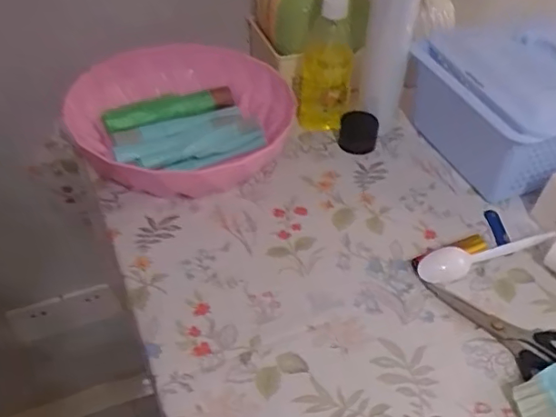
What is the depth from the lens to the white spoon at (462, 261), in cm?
56.4
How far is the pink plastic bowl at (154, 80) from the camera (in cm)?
64.1
